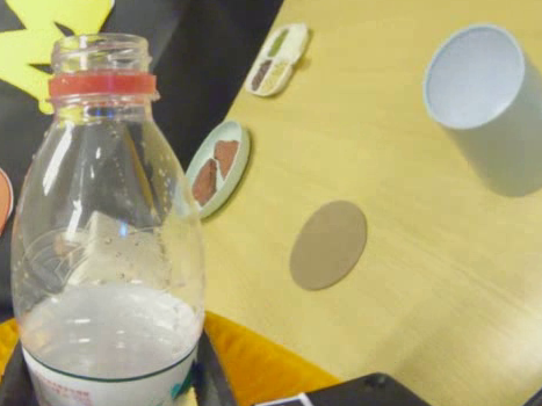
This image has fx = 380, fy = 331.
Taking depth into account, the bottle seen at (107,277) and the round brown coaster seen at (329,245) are 30cm apart.
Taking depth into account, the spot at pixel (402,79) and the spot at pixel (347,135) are 10cm apart.
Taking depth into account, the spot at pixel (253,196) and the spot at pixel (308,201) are 12cm apart.
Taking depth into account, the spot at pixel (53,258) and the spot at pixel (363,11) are 61cm apart.
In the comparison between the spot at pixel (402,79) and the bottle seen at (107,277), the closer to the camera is the bottle seen at (107,277).
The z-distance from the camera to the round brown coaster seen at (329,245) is 38cm.
